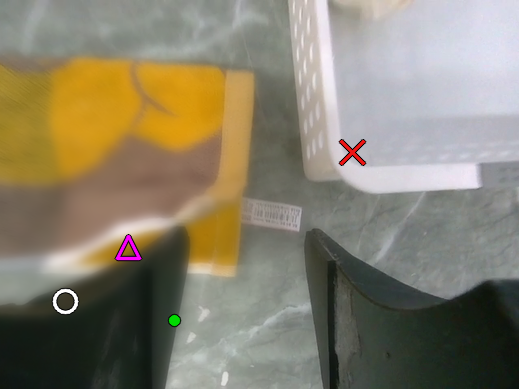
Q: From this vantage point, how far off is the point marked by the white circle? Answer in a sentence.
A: The depth of the point marked by the white circle is 7.1 cm.
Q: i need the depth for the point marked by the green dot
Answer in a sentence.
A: From the lens, the point marked by the green dot is about 12.4 cm away.
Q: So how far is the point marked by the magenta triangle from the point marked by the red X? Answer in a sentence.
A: A straight line from the point marked by the magenta triangle to the point marked by the red X would be 15.1 cm long.
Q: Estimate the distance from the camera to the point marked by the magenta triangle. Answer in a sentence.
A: The camera is separated from the point marked by the magenta triangle by 20.6 cm.
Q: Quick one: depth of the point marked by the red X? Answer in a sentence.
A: The camera sees the point marked by the red X at a depth of 22.8 cm.
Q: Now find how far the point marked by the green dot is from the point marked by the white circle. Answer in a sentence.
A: The direct distance between the point marked by the white circle and the point marked by the green dot works out to 5.9 cm.
